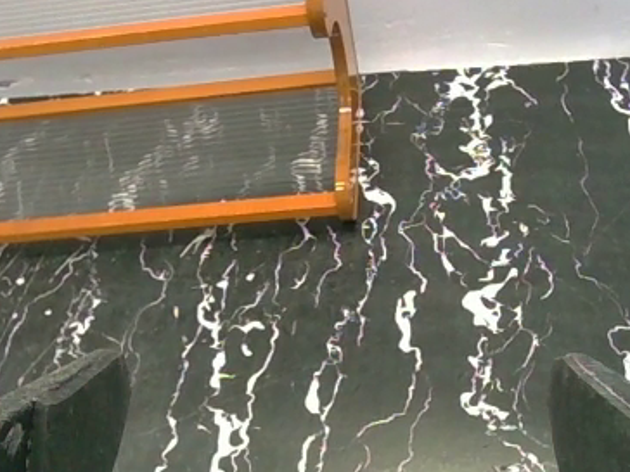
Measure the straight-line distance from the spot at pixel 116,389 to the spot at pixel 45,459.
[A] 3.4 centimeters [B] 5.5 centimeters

A

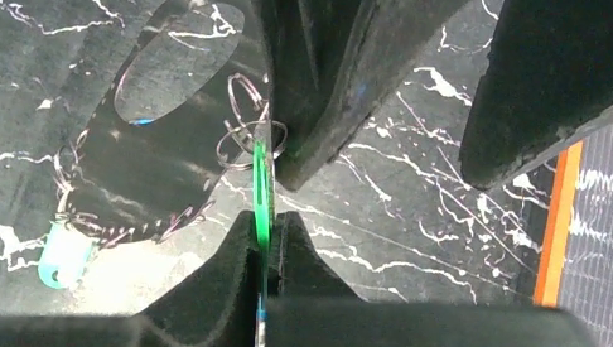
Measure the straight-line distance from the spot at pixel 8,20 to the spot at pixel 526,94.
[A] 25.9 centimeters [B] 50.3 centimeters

A

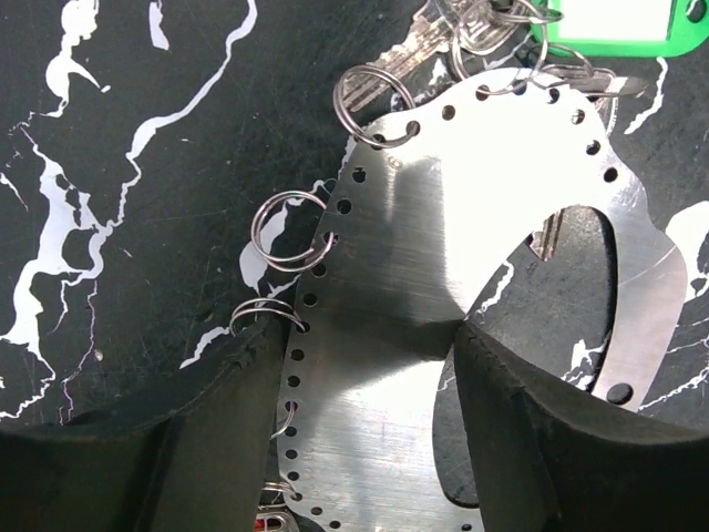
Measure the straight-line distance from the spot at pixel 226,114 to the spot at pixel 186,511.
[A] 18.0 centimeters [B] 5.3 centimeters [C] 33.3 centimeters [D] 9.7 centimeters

D

